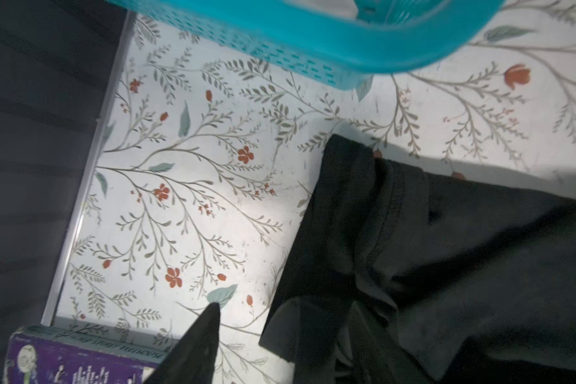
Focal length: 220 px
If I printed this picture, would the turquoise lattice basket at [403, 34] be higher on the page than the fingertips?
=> Yes.
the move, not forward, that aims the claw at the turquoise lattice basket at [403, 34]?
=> 3.8 centimetres to the right and 9.9 centimetres up.
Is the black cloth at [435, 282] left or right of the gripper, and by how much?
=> 9.6 centimetres to the right.
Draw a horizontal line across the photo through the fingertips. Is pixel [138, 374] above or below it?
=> Below.
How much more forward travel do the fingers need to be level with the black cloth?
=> 3.4 centimetres.
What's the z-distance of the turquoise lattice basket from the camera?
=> 6.7 centimetres.
